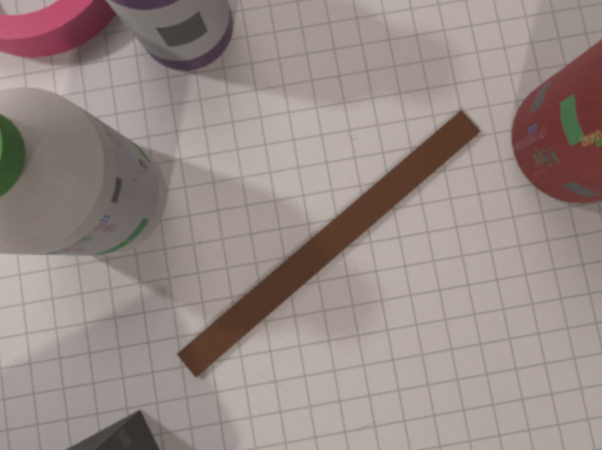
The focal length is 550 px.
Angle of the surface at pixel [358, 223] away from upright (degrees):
90
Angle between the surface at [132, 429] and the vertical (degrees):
0
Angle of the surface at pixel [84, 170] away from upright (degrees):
35
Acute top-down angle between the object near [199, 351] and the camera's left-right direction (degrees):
40
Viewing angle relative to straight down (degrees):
3
